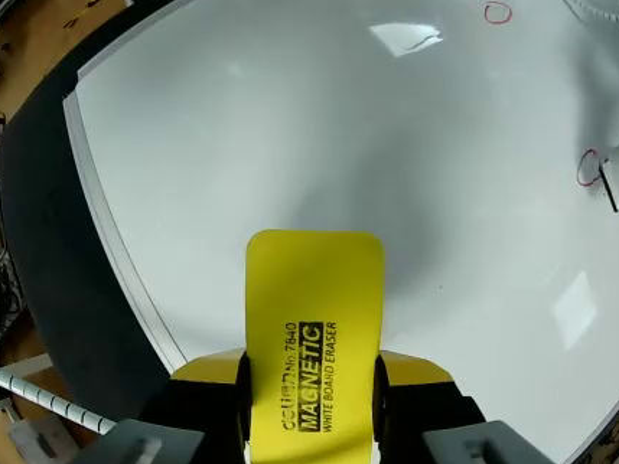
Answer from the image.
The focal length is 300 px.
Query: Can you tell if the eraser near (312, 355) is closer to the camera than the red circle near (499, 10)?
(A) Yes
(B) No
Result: (A) Yes
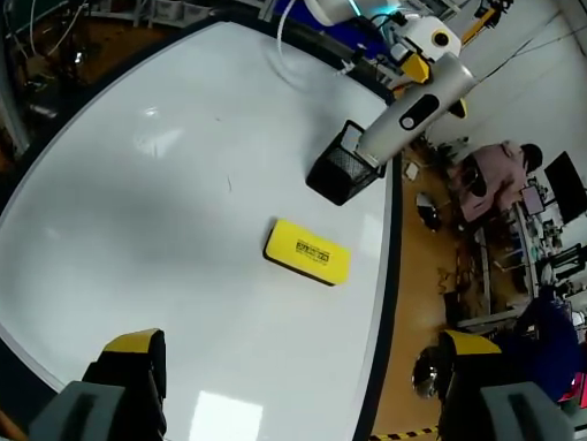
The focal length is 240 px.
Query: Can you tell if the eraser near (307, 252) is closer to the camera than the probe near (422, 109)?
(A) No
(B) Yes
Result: (A) No
